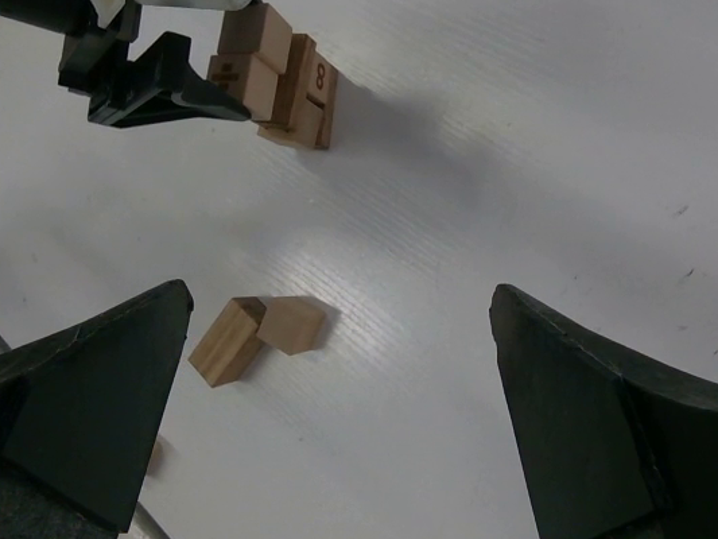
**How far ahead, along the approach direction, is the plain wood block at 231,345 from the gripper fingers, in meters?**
About 0.091 m.

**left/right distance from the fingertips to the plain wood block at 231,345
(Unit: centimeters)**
My estimate is 8.3 cm to the left.

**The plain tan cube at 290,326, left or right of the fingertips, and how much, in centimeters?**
Something like 4.0 cm to the left.

